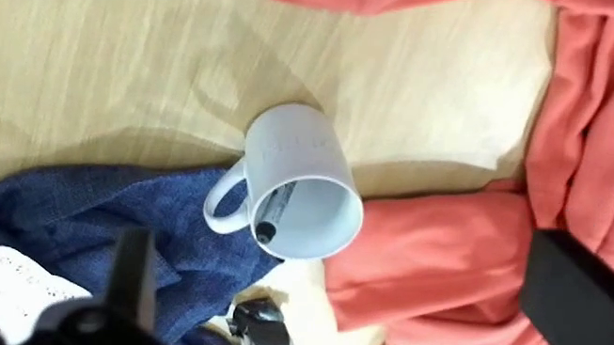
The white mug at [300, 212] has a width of 11.4 centimeters.
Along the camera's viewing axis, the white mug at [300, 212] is 60.9 centimeters out.
